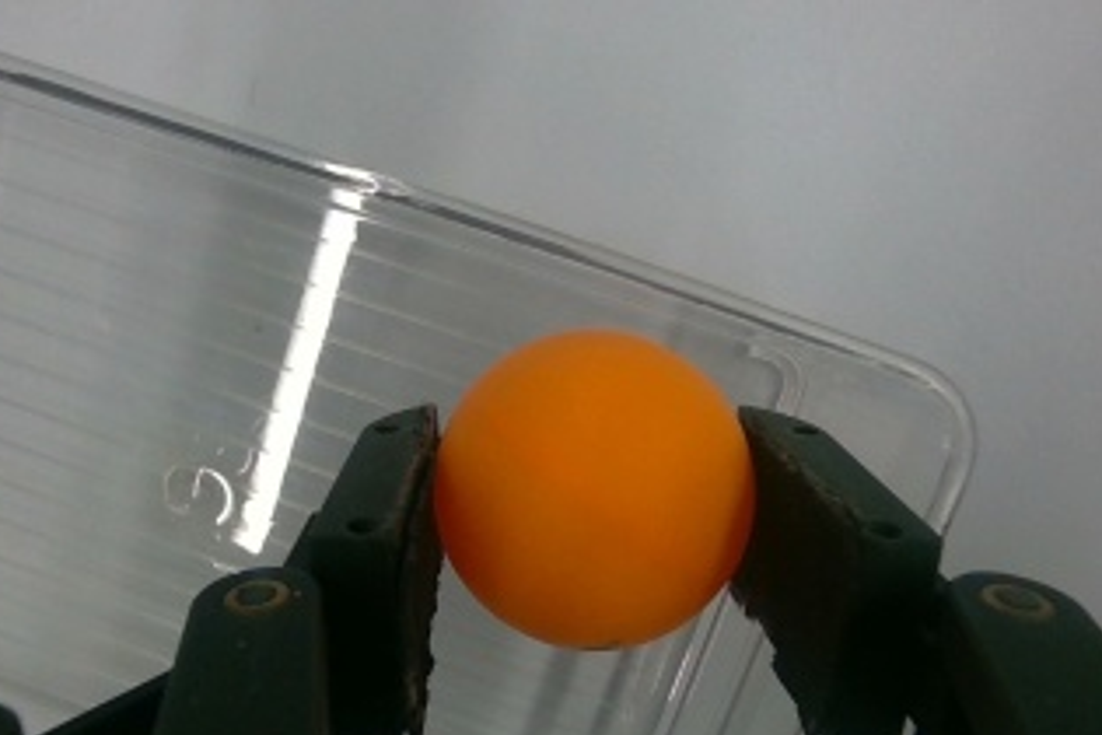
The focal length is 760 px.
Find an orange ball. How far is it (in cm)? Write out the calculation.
Location: (596, 467)
Edge pixels: (435, 488), (753, 488)
Apparent span = 753 − 435 = 318 px
Physical span ≈ 3.4 cm
Distance = focal length × physical span / apparent span = 760 × 3.4 / 318 = 8.1 cm
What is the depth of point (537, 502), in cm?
7.5
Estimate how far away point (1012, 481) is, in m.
0.170
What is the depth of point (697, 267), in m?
0.171
